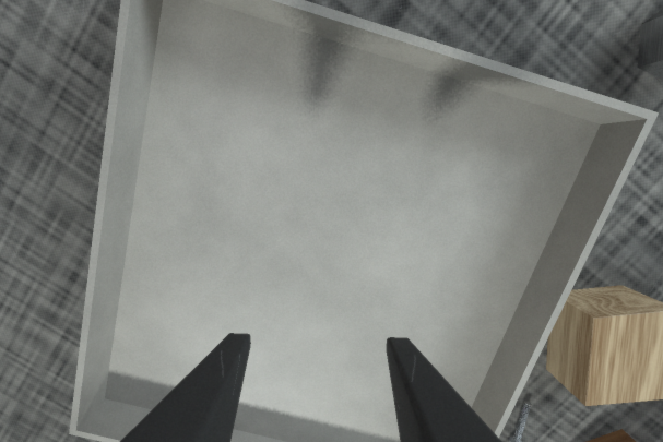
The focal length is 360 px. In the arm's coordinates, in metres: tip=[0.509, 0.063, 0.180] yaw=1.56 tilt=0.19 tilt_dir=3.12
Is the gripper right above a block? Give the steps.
Block: at (611, 346)
Where the gripper would land: (320, 267)
Error right in the image ≈ 0.142 m
Error up in the image ≈ -0.026 m
Image right, in the arm's axes = (cos(yaw), sin(yaw)) = (cos(1.56), sin(1.56)) = (0.011, 1.000)
Image up, in the arm's axes = (-sin(yaw), cos(yaw)) = (-1.000, 0.011)
Move = error right * image right + error up * image up = 0.142 * (0.011, 1.000) + (-0.026) * (-1.000, 0.011) = (0.028, 0.142) m
New position = tip + move = (0.509, 0.063) + (0.028, 0.142) = (0.537, 0.205) m
Length of the move = sqrt(0.028^2 + 0.142^2) = 0.145 m
Lined up (within 0.02 m)? 0.145 >= 0.02, so no
